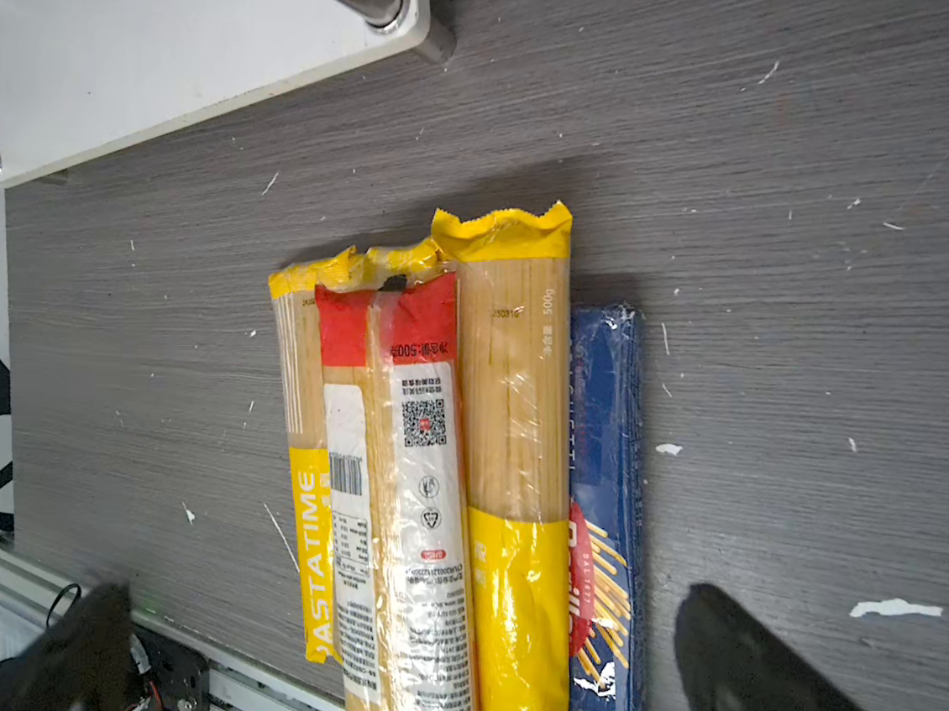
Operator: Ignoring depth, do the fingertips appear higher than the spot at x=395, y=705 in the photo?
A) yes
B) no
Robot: A
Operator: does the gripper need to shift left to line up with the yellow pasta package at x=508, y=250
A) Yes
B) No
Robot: B
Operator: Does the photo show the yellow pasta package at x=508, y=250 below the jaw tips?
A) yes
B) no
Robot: B
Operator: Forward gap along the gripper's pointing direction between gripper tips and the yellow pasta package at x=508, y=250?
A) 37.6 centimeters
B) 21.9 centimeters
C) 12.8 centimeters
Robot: B
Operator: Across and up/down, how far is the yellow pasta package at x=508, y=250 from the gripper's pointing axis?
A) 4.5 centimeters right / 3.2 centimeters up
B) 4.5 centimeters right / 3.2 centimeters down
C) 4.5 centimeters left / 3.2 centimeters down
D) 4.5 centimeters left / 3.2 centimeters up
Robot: B
